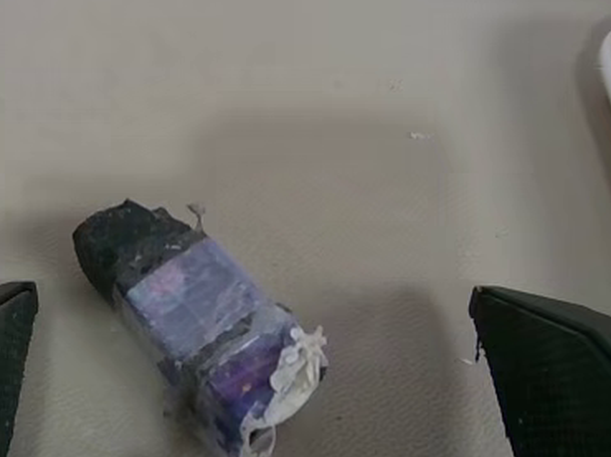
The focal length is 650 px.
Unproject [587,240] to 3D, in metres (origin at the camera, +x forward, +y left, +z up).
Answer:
(0.126, -0.051, -0.002)

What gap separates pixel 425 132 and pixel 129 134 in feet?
0.188

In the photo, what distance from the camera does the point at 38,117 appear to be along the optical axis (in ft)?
0.387

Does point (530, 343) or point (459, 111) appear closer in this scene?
point (530, 343)

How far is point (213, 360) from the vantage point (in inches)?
3.34

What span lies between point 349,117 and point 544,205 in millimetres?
40

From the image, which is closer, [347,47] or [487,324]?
[487,324]

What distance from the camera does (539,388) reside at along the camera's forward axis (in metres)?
0.087

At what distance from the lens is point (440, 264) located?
0.118m

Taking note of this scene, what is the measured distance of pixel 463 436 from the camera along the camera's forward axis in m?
0.102

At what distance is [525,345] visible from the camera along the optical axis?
0.090 metres

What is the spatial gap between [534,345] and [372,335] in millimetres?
28

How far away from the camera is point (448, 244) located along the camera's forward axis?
0.395 feet

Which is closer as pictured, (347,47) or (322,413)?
(322,413)

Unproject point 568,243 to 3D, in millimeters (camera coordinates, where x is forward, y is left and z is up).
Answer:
(125, -47, -3)

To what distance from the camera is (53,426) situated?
0.092 metres

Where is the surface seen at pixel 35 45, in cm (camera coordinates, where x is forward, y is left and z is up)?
(12.5, 5.4, 3.7)

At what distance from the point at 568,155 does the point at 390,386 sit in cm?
6.2

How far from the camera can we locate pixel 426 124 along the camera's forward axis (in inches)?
5.24

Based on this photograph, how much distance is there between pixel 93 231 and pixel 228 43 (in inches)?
2.21

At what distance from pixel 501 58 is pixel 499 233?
4.4 cm
